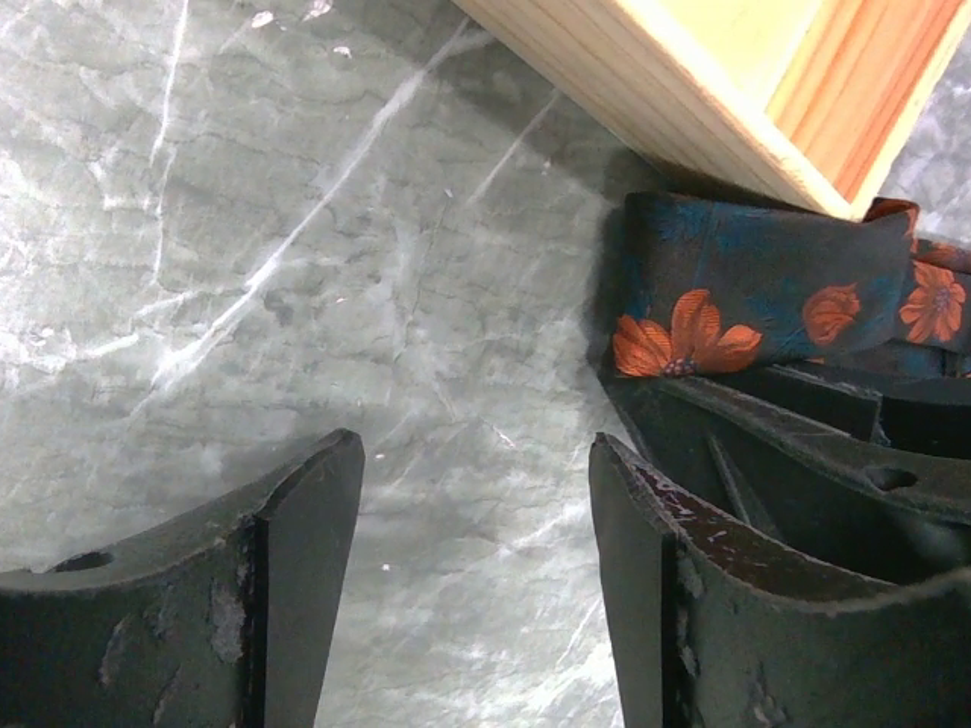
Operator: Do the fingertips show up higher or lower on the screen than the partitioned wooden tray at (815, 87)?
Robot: The fingertips are lower in the frame.
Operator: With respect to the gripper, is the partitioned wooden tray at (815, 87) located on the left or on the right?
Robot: Right, no doubt.
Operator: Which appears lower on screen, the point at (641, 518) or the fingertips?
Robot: The point at (641, 518) is lower in the 2D image.
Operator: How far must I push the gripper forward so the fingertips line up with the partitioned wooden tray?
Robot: That'd be 104 mm.
